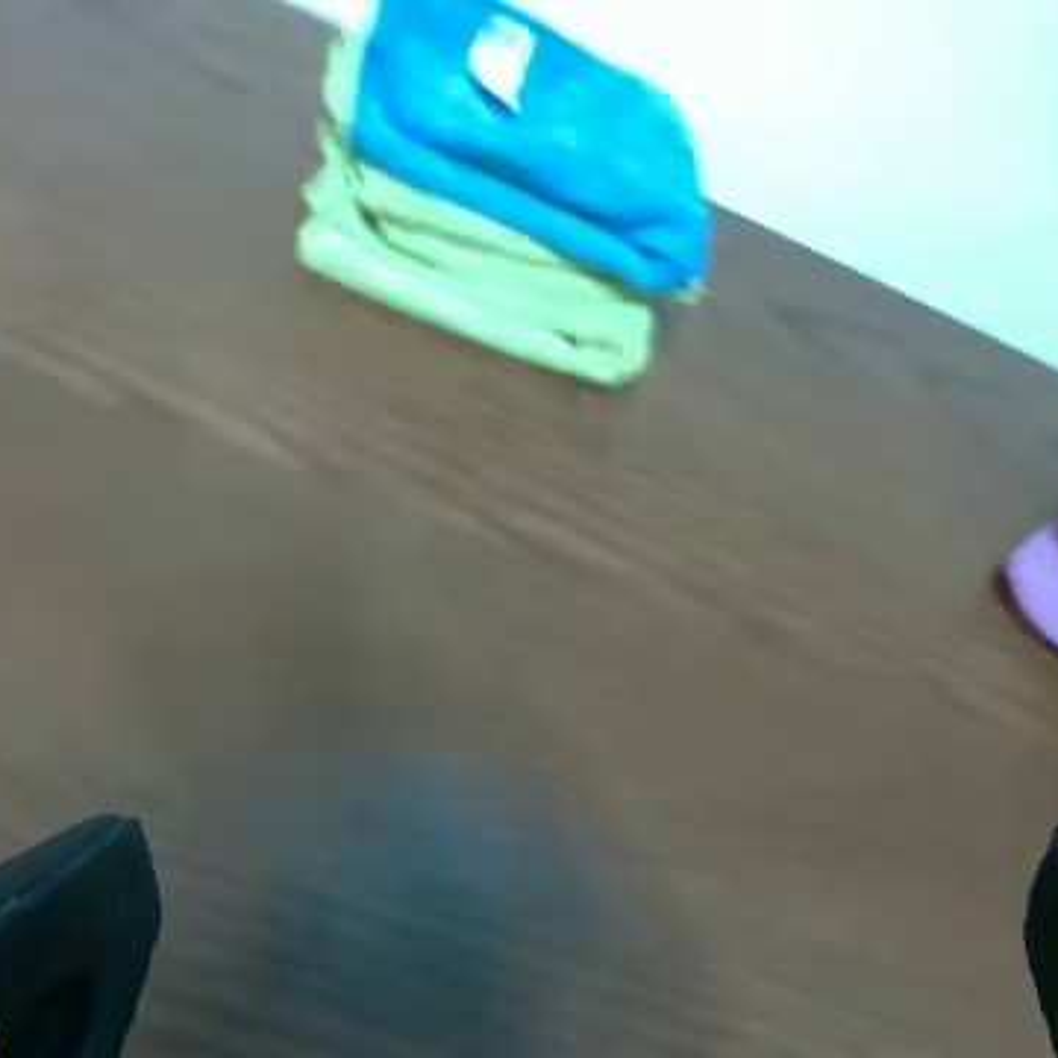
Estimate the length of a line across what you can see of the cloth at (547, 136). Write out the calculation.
Physical size: about 14.8 cm
Edge pixels: (366, 53), (710, 211)
Size in the image = sqrt((710 - 366)^2 + (211 - 53)^2) = 379 px
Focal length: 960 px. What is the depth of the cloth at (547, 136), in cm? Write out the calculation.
Distance from the camera = focal length * physical size / size in the image = 960 * 14.8 / 379 = 37.5 cm
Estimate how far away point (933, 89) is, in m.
0.584
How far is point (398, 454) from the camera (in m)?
0.333
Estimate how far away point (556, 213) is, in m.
0.379
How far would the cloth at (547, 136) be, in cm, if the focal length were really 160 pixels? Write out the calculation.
Distance from the camera = focal length * physical size / size in the image = 160 * 14.8 / 379 = 6.2 cm
